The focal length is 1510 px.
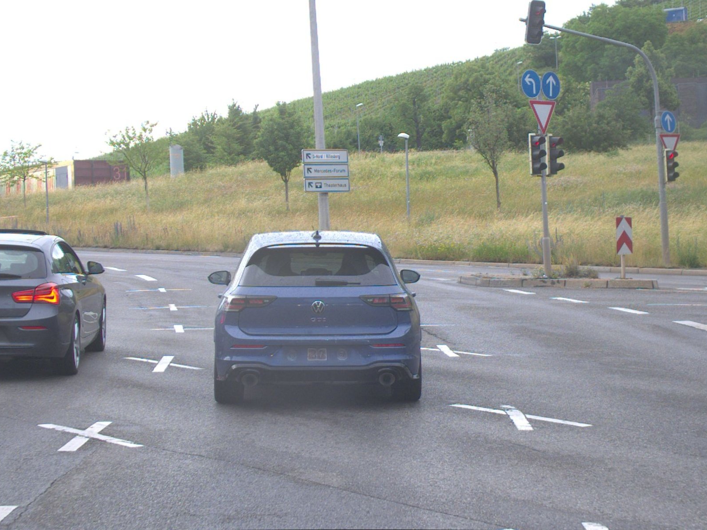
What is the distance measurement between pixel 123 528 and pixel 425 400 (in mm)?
4718

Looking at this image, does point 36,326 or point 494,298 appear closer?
point 36,326

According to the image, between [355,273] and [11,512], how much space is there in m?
4.22

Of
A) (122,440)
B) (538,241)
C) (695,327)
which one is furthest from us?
(538,241)

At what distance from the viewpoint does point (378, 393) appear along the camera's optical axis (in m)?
12.0

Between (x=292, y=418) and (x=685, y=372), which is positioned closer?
(x=292, y=418)

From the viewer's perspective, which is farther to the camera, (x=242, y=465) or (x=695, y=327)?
(x=695, y=327)

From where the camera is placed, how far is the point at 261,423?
1184 cm

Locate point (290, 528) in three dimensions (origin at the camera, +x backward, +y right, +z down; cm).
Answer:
(-793, -33, 137)

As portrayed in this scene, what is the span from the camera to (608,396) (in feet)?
44.4

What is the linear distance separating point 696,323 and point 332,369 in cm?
986

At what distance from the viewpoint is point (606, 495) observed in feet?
28.8

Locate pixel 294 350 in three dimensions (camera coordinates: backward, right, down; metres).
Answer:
(-11.76, -0.46, 0.66)

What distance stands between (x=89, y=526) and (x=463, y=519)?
6.55 feet

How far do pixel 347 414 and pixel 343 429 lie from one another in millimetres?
753

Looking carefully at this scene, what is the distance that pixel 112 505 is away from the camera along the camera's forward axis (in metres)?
8.57

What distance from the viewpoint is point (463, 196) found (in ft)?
234

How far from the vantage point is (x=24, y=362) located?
552 inches

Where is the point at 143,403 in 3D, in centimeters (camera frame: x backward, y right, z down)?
(-1319, -183, 120)

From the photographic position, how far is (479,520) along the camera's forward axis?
8.00 metres

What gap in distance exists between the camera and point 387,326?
11.8 metres

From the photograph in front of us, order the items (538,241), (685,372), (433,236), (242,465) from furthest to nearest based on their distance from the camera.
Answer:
1. (433,236)
2. (538,241)
3. (685,372)
4. (242,465)

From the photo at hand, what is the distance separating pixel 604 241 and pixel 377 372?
30308 millimetres
